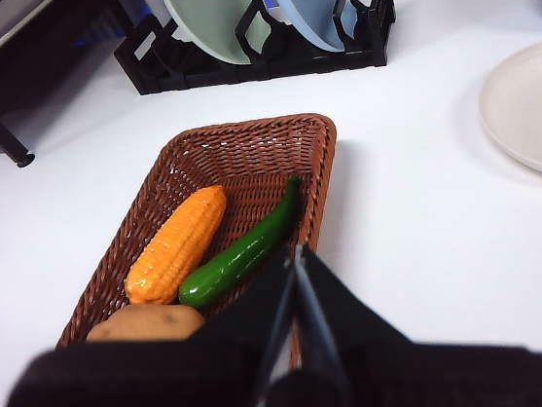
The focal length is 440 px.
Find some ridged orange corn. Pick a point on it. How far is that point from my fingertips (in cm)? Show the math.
Where the fingertips would meet: pixel (299, 277), depth ≈ 12.3 cm
Ridged orange corn: pixel (172, 255), depth ≈ 37.7 cm
Forward = object depth - fingertip depth = 37.7 - 12.3 = 25.4 cm
Right of the fingertips ≈ -10.7 cm
Down from the fingertips ≈ 4.2 cm
Straight-line distance = sqrt(forward^2 + right^2 + down^2) = sqrt(25.4^2 + (-10.7)^2 + 4.2^2) = 27.9 cm
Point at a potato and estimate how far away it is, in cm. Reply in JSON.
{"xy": [142, 321], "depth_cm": 32.4}
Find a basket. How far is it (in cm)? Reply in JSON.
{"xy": [250, 158], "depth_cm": 47.7}
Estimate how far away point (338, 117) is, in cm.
53.5
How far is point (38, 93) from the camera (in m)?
0.86
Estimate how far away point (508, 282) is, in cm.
33.4
